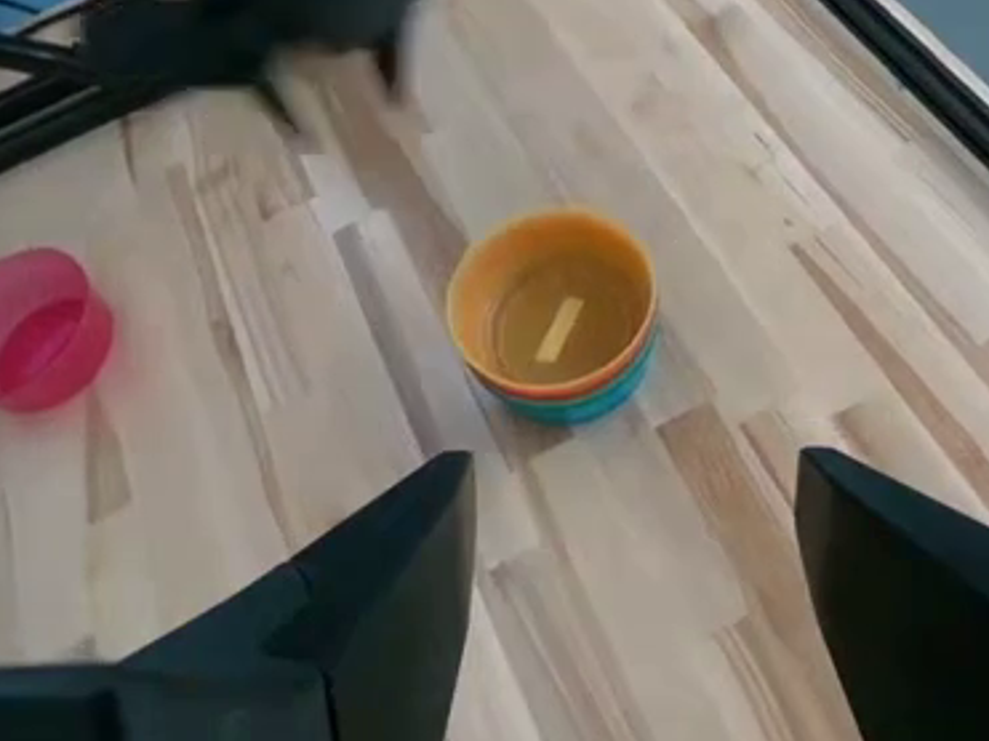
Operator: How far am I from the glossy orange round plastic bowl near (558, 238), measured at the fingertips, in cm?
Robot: 44.8 centimetres.
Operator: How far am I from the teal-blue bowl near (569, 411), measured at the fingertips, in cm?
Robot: 40.3 centimetres.
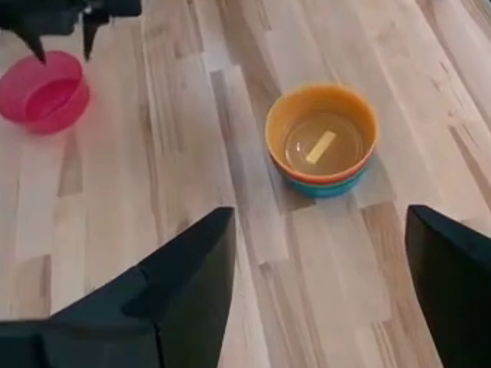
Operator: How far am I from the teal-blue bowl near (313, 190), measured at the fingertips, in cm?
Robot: 40.7 centimetres.
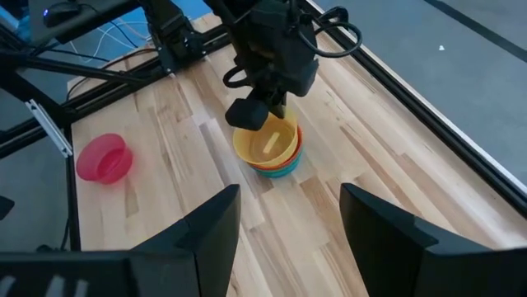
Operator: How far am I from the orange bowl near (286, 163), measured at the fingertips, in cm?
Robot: 37.9 centimetres.
